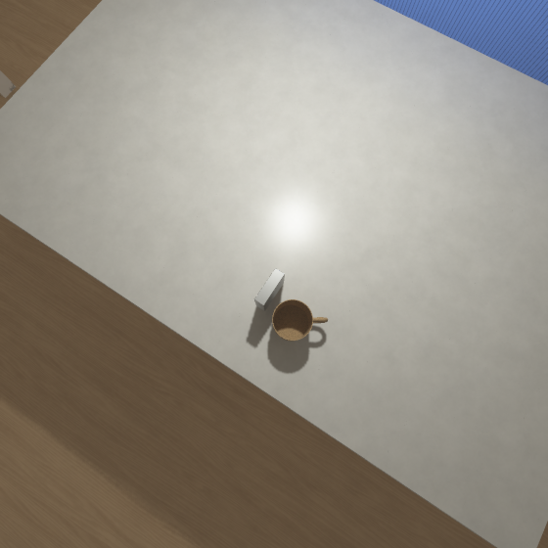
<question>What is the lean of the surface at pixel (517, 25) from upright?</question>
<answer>0°</answer>
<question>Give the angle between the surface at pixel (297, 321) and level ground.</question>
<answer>0°</answer>
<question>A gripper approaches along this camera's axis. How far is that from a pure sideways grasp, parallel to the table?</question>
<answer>77°</answer>
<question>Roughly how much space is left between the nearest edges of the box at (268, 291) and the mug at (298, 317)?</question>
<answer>2.2 cm</answer>
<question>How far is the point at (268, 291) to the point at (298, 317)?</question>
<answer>13.0 cm</answer>
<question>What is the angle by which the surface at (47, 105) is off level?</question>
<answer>0°</answer>
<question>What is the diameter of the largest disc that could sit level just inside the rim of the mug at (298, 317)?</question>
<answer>8.5 cm</answer>
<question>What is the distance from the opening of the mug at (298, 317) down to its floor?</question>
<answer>7.3 cm</answer>
